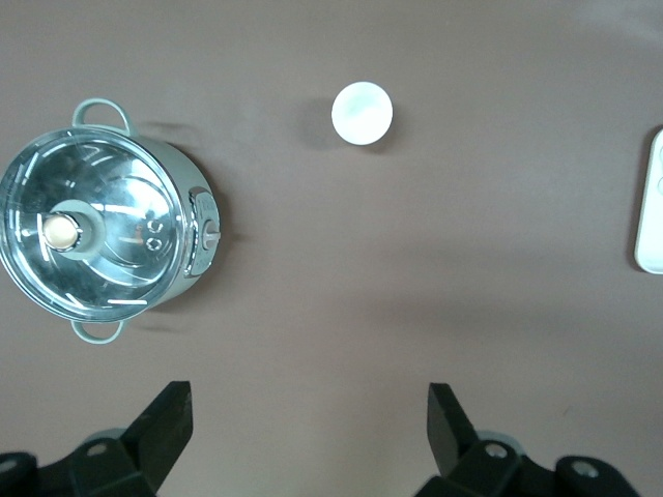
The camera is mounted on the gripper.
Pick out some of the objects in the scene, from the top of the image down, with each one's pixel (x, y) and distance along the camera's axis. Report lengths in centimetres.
1. white round object: [362, 113]; 51.6 cm
2. electric cooking pot: [104, 223]; 47.1 cm
3. white round object: [60, 231]; 43.4 cm
4. white plastic object: [211, 233]; 53.7 cm

